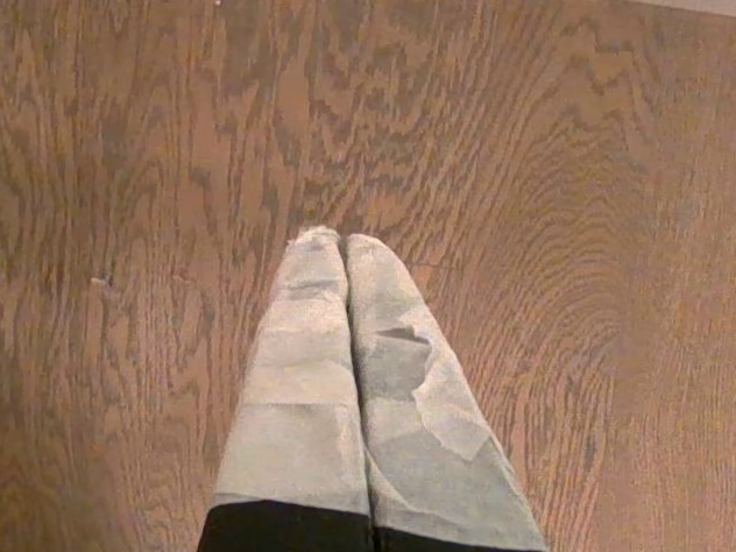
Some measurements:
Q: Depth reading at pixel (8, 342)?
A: Relative to the camera, pixel (8, 342) sits at a depth of 0.561 metres.
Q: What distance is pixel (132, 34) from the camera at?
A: The camera depth at pixel (132, 34) is 0.569 metres.
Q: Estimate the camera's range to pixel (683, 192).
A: The camera sees pixel (683, 192) at a depth of 0.644 metres.
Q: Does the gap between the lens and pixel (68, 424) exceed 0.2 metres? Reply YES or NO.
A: YES
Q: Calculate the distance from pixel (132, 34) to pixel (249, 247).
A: Measured point to point, pixel (132, 34) and pixel (249, 247) are 0.190 metres apart.
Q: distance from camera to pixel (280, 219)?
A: The z-distance from the camera to pixel (280, 219) is 0.591 metres.
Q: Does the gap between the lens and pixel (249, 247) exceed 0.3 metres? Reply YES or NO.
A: YES
